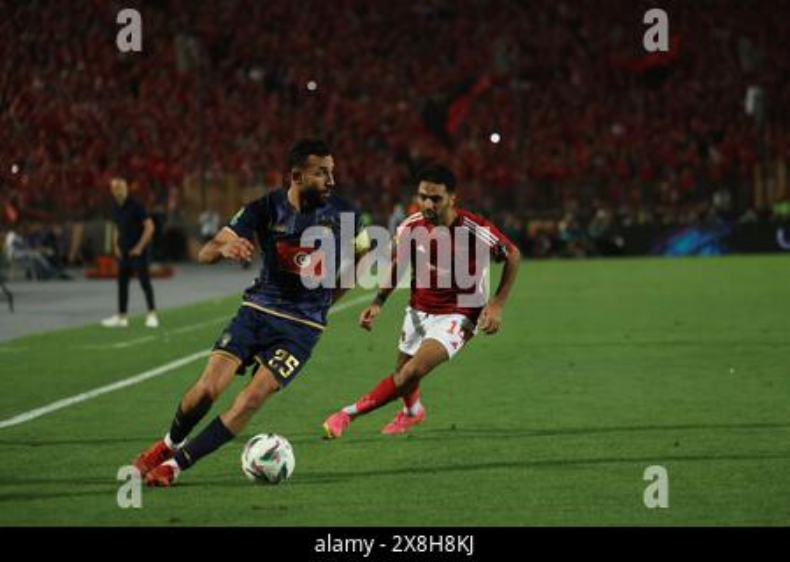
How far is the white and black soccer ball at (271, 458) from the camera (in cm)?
1801.6
